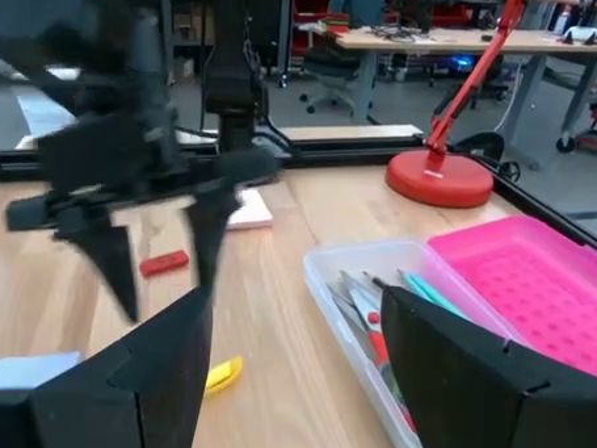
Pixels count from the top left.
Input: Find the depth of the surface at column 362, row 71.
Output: 274.9cm
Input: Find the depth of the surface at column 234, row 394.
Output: 31.0cm
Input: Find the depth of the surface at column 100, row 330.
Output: 34.8cm
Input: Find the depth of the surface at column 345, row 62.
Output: 311.2cm
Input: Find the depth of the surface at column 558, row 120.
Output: 342.0cm
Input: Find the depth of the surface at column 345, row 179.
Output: 64.3cm
